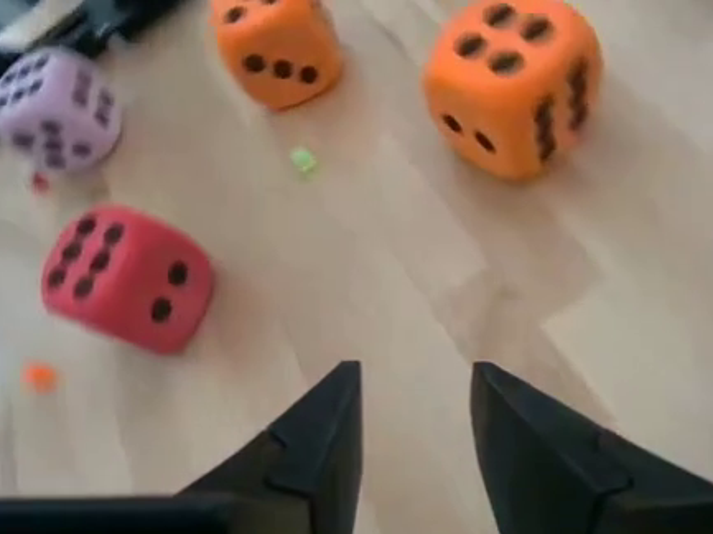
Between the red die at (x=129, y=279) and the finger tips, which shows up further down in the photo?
the finger tips

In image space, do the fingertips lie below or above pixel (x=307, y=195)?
below

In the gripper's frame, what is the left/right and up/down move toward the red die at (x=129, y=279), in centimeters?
left by 16.4 cm and down by 5.3 cm

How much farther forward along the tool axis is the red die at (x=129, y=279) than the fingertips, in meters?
about 0.221 m

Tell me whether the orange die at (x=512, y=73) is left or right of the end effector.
right

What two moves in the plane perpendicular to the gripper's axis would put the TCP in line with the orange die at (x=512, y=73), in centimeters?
right by 6.4 cm and up by 6.6 cm

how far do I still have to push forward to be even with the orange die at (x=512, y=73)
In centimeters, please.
about 21.4 cm

